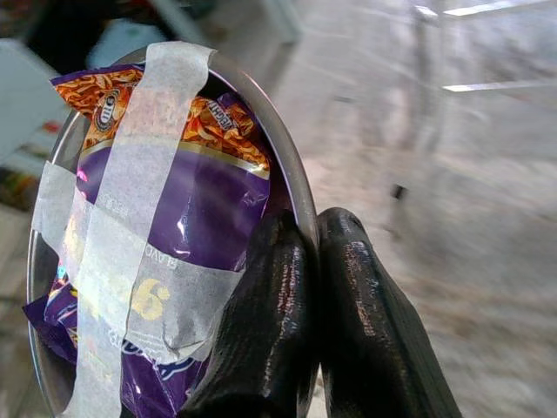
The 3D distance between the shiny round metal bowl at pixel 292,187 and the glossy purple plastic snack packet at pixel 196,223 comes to 3.3 centimetres.
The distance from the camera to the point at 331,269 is 7.0 centimetres.
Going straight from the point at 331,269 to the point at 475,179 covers 85.8 centimetres.
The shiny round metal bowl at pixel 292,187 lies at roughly 9.1 centimetres from the camera.
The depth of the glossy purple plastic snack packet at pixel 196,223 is 10.6 centimetres.
